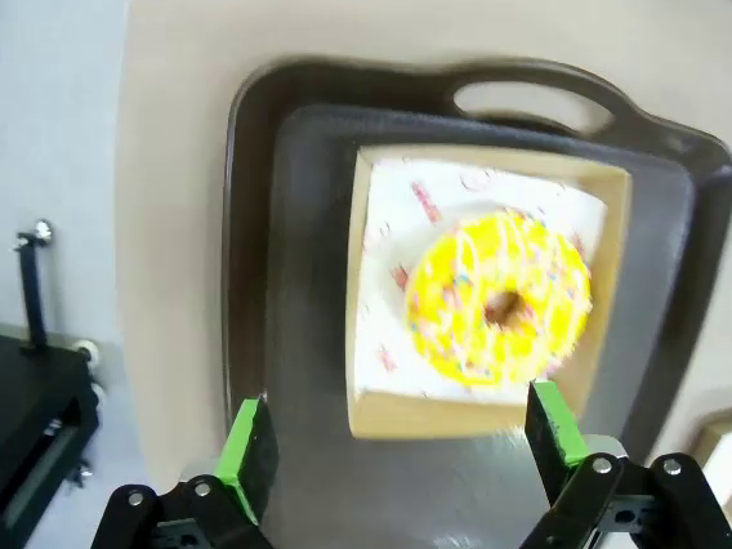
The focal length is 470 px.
In the image, the yellow donut is, relative to the dark tray near 304,114, on the right.
If the box near 379,415 were picked up and set down at the yellow donut, it would have traveled across the image to the right.
The box near 379,415 is the target; the vertical direction the yellow donut needs to travel in the image is down.
